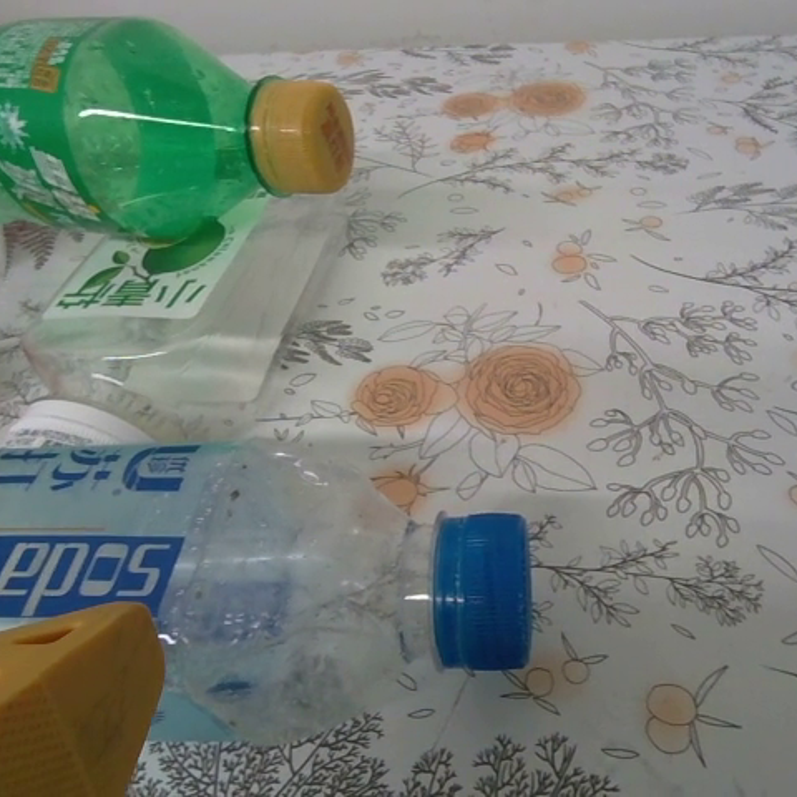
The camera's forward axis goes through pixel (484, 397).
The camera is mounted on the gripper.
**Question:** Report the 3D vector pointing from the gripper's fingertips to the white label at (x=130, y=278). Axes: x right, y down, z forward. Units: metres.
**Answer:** (-0.111, -0.071, 0.108)

